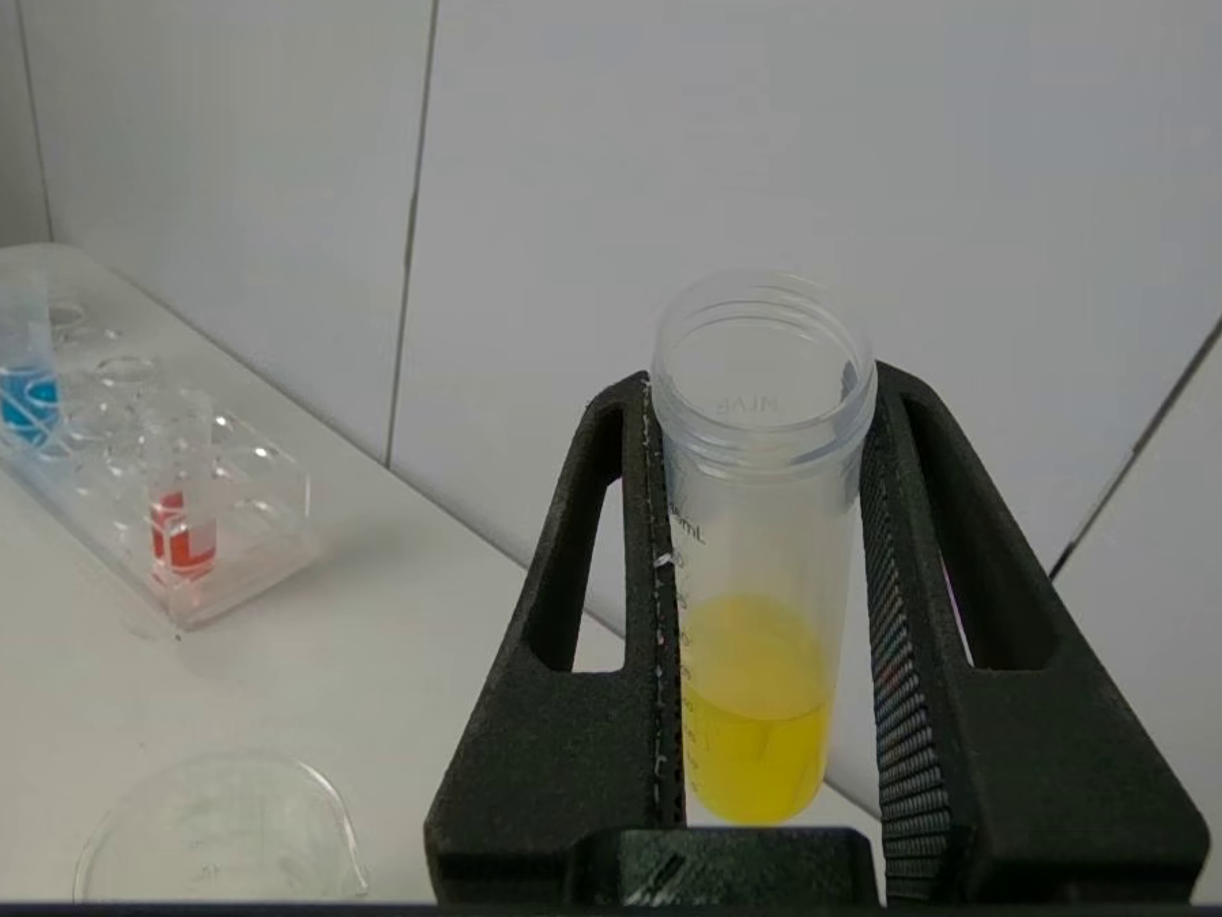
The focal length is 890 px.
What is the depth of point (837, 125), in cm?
37.2
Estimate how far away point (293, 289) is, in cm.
60.7
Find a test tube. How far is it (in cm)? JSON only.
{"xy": [12, 282], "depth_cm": 50.6}
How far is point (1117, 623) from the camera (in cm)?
38.8
